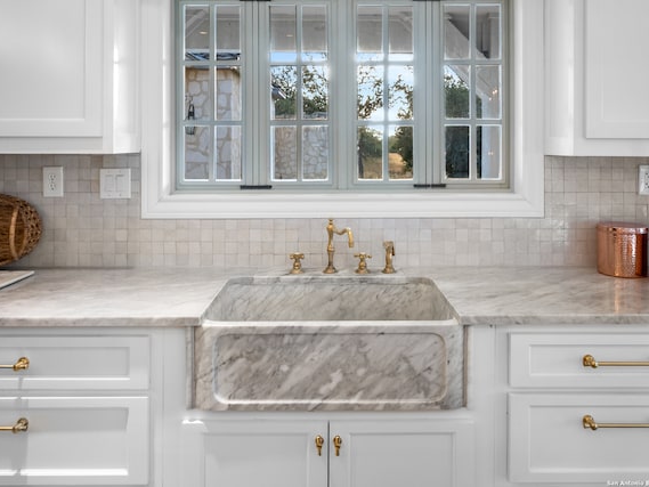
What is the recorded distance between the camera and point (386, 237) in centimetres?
259

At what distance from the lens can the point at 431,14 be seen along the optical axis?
8.75 feet

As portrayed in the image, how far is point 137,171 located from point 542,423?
63.3 inches

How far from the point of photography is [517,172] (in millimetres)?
2612

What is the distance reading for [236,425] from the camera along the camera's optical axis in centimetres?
188

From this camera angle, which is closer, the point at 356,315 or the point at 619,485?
the point at 619,485

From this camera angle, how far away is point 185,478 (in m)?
1.89

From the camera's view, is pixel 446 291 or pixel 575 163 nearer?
pixel 446 291

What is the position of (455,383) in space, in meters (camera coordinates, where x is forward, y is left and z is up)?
(1.88, -0.35, -0.37)

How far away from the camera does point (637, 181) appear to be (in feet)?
8.46

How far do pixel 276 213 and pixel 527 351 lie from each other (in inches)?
42.5

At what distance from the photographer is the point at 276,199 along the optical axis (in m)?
2.60

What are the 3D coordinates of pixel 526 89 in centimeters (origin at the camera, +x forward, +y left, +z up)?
(254, -72, 55)

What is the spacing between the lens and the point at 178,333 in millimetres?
1879

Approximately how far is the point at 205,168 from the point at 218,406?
112cm

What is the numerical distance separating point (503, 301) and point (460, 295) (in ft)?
0.45

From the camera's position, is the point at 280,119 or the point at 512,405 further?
the point at 280,119

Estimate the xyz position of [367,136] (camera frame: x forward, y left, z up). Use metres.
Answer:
(2.71, -0.16, 0.41)

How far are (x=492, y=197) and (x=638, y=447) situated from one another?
1026 mm

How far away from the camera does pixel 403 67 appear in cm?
270

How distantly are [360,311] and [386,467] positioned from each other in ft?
2.18
